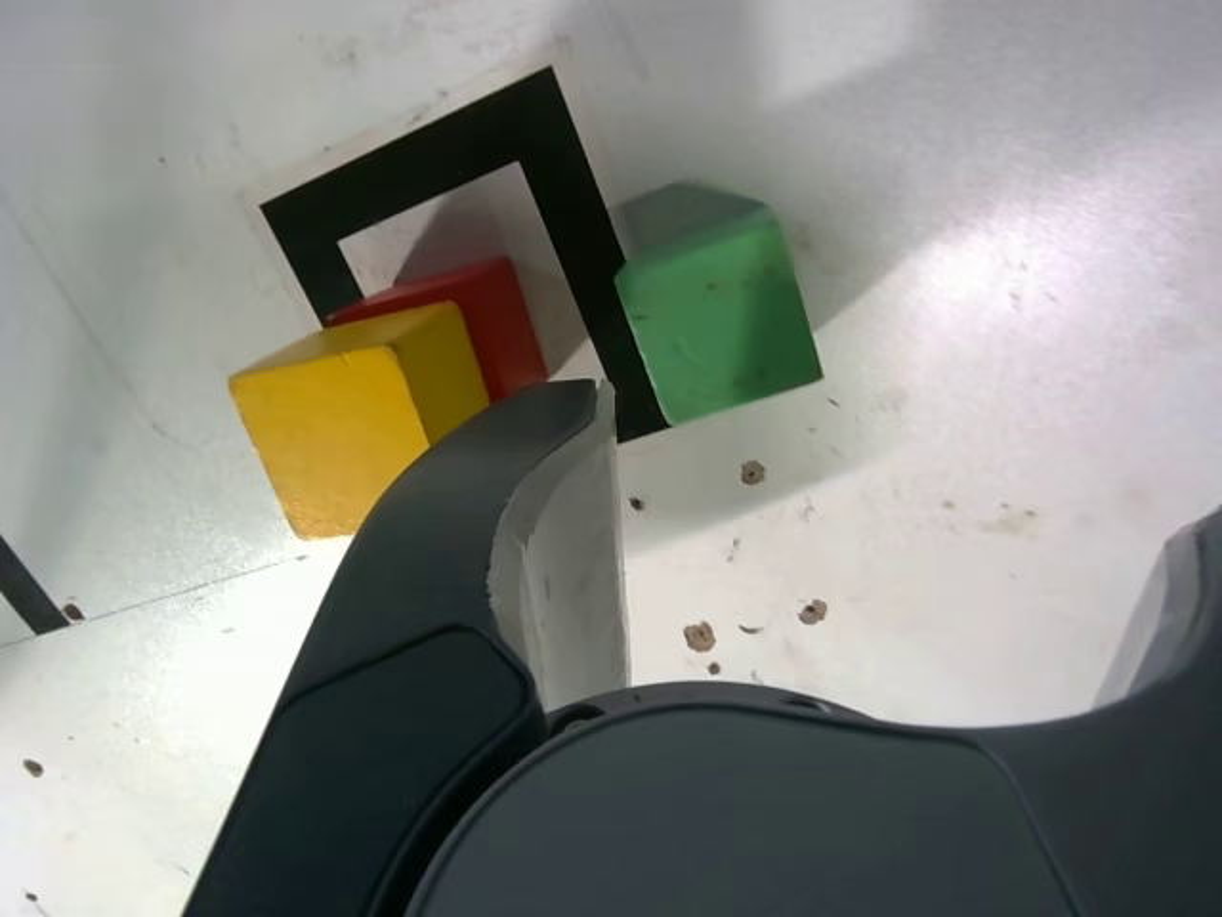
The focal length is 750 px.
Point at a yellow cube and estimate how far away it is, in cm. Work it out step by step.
Position in the image: (340, 409)
Endpoints: (264, 464), (478, 365)
Size in the image = √((478 - 264)² + (464 - 365)²) = 236 px
Real size ≈ 5.3 cm
Distance from the camera = focal length × real size / size in the image = 750 × 5.3 / 236 = 16.8 cm
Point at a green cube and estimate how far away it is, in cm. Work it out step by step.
Position in the image: (707, 285)
Endpoints: (628, 318), (791, 268)
Size in the image = √((791 - 628)² + (318 - 268)²) = 170 px
Real size ≈ 3.9 cm
Distance from the camera = focal length × real size / size in the image = 750 × 3.9 / 170 = 17.2 cm
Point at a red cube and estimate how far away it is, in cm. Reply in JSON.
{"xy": [485, 291], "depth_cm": 19.2}
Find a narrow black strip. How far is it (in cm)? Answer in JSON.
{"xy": [31, 602], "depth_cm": 30.0}
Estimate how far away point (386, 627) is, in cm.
7.5
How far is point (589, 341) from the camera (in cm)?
22.3
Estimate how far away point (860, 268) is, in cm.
20.4
